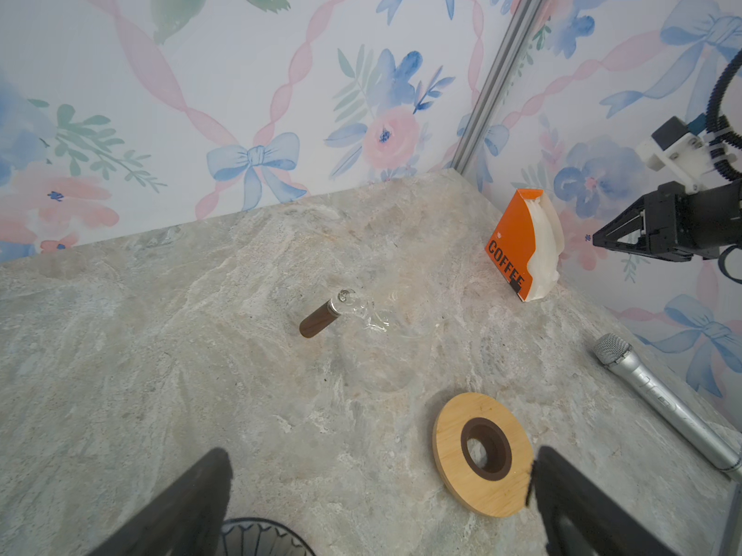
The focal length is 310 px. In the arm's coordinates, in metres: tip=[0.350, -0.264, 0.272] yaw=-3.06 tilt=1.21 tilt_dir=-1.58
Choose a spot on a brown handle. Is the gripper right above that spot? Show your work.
Brown handle: pixel (323, 315)
Spot straight below the gripper: (314, 545)
Gap right in the image ≈ -0.020 m (measured in the arm's xy plane; from this camera angle, the point appears right of the landing spot)
Gap up in the image ≈ 0.181 m
Image right, in the arm's axes = (cos(yaw), sin(yaw)) = (cos(-3.06), sin(-3.06)) = (-0.997, -0.082)
Image up, in the arm's axes = (-sin(yaw), cos(yaw)) = (0.082, -0.997)
Move = gap right × image right + gap up × image up = -0.020 × (-0.997, -0.082) + 0.181 × (0.082, -0.997) = (0.035, -0.179) m
Target = tip + move = (0.350, -0.264) + (0.035, -0.179) = (0.385, -0.443) m
Distance to move = √(0.035² + (-0.179)²) = 0.182 m
Lined up (within 0.02 m)? 0.182 ≥ 0.02, so no
